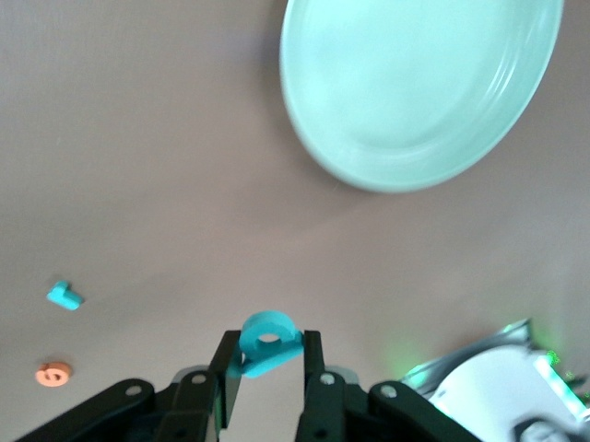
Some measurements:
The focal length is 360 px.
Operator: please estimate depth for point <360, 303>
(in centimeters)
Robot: 38.1
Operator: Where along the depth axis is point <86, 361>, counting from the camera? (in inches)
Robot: 13.6
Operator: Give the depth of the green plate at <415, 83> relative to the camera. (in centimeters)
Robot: 27.0
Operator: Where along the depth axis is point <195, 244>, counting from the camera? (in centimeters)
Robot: 30.5
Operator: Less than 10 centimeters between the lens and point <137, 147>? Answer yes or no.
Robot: no
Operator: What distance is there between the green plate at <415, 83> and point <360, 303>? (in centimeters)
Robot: 22.3
